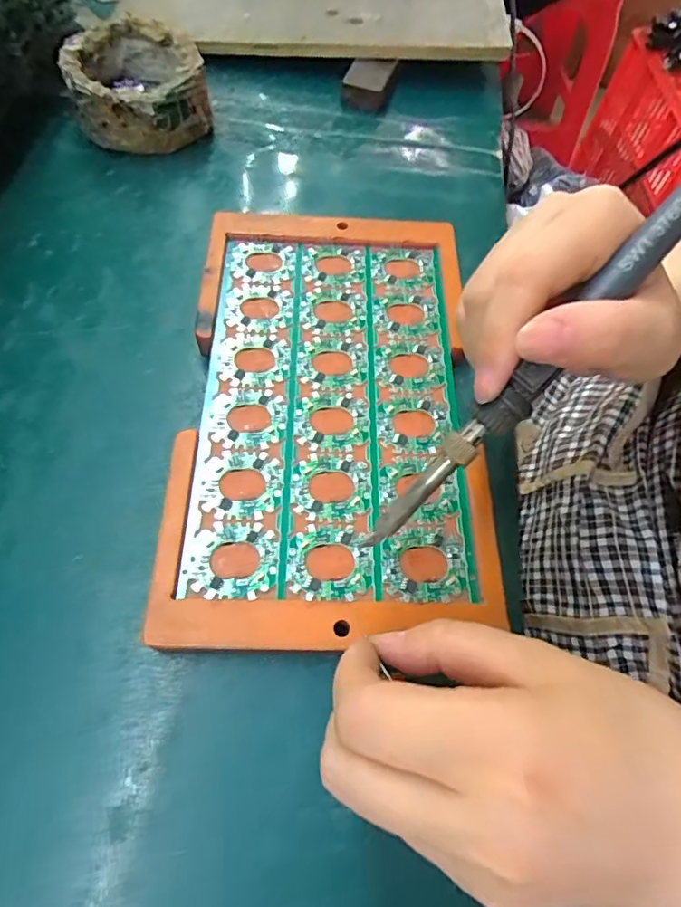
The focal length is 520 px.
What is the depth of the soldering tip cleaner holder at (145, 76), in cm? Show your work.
Endpoints: (63, 82), (206, 83)
True size ≈ 9.4 cm
Size in the image = √((206 - 63)² + (83 - 82)²) = 143 px
Depth = focal length · true size / size in the image = 520 · 9.4 / 143 = 34.2 cm
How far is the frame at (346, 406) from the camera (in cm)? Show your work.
Endpoints: (325, 218), (325, 651)
True size ≈ 21.0 cm
Size in the image = 651 - 218 = 433 px
Depth = focal length · true size / size in the image = 520 · 21.0 / 433 = 25.2 cm
